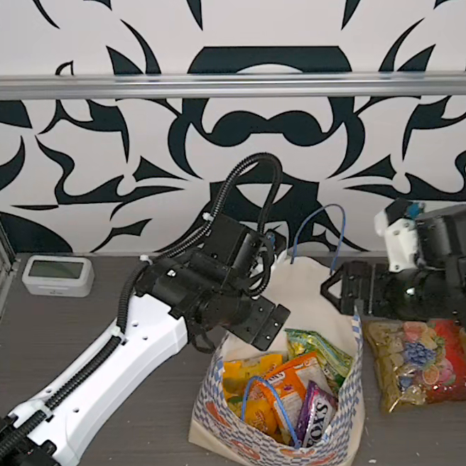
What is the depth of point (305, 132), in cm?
105.0
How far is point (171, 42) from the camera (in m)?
0.92
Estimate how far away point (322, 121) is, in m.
1.03
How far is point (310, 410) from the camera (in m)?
0.82
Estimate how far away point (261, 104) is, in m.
1.00
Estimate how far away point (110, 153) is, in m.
1.08
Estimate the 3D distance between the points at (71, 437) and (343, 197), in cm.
85.1
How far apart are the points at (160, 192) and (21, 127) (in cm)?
29.5
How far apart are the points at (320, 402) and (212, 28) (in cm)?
63.8
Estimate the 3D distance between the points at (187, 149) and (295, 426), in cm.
58.9
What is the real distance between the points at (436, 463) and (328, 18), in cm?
77.2
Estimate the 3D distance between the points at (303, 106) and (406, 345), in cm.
48.7
